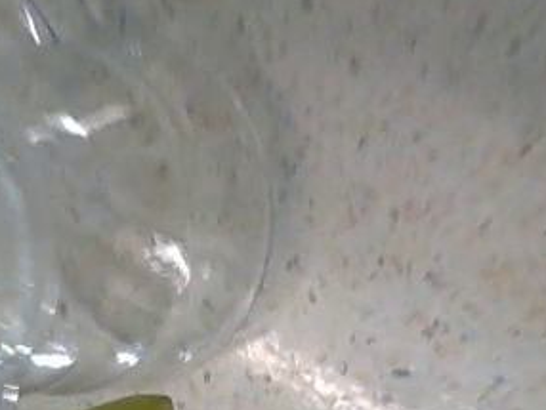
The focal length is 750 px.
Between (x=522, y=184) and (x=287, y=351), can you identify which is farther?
(x=287, y=351)

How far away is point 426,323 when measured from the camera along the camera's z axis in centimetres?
20.8

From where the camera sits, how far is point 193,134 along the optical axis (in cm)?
23.9

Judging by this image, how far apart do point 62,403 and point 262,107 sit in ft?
0.42

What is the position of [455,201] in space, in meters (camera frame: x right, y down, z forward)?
(0.050, -0.001, 0.202)

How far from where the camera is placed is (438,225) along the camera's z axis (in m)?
0.20

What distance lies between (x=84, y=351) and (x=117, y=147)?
71 mm

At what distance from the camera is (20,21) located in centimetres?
26.9

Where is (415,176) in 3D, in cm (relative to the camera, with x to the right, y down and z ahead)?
(4.0, -0.8, 20.7)

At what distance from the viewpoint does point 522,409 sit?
0.20 meters

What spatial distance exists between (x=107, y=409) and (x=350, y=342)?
0.14 metres

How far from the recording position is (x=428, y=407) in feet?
0.69

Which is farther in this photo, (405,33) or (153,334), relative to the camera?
(153,334)

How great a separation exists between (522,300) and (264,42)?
0.347 ft

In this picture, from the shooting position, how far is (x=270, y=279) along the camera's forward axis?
230 millimetres

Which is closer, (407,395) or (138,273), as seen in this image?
(407,395)

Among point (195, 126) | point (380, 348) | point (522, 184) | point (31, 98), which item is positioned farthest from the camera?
point (31, 98)

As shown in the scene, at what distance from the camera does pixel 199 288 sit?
242 mm

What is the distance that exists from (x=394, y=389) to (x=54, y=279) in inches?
4.94

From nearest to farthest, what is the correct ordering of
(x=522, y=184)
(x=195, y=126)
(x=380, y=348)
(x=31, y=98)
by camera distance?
(x=522, y=184)
(x=380, y=348)
(x=195, y=126)
(x=31, y=98)

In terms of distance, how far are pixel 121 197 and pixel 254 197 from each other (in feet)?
0.16

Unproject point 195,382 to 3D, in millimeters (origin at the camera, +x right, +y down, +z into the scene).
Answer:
(-24, 56, 246)

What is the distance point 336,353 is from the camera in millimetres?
222
